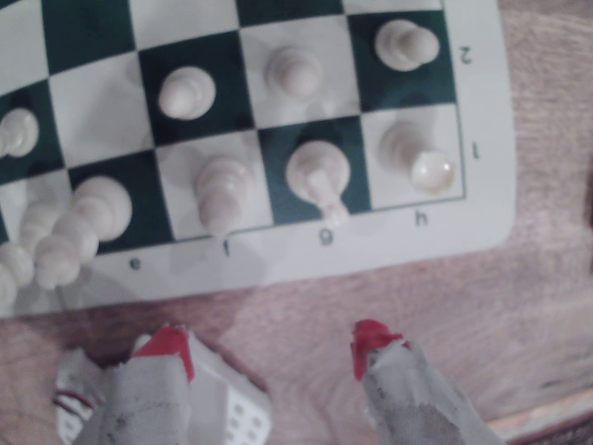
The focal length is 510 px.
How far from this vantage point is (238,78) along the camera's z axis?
0.554 feet

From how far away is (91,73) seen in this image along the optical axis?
163 mm

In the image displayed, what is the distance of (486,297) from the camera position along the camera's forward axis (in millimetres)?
204

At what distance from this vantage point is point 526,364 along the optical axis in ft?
0.720

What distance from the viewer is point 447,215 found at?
189 millimetres

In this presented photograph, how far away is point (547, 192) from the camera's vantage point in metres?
0.190

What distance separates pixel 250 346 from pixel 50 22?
15.5 centimetres

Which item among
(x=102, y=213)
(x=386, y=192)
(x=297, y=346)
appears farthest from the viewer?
(x=297, y=346)

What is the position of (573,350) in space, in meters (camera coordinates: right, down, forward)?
(0.143, 0.066, 0.220)

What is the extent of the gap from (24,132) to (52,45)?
0.034m

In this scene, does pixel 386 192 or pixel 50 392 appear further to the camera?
pixel 50 392

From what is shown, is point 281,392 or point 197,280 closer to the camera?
point 197,280

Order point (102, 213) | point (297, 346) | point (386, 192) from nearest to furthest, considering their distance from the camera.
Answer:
point (102, 213) → point (386, 192) → point (297, 346)

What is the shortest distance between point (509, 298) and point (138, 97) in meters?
0.173

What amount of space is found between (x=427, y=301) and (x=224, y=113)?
110 millimetres

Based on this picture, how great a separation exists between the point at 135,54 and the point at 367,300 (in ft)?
0.428

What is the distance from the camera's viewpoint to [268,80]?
6.66 inches

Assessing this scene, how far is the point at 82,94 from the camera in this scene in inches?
6.50

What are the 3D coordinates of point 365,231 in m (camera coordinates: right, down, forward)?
(0.026, 0.003, 0.190)

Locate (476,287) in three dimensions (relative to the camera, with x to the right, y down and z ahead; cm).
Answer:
(7.5, 2.7, 20.2)

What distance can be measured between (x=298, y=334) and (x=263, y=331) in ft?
0.047

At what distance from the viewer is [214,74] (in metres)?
0.168

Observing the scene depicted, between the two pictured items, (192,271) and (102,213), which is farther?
(192,271)
